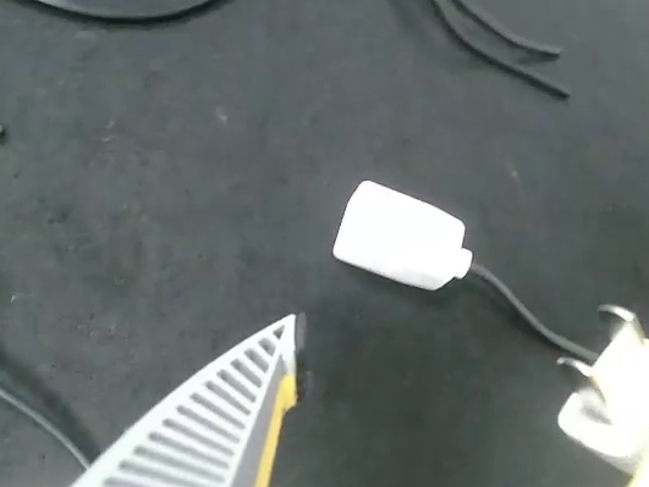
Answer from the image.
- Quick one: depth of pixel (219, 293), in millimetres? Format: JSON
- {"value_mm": 212}
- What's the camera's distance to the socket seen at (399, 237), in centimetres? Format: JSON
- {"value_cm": 22}
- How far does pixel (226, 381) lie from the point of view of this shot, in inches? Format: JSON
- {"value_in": 4}
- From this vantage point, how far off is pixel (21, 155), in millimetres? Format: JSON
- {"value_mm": 207}
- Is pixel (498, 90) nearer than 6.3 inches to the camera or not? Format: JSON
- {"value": false}
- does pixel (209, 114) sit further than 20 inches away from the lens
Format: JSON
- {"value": false}
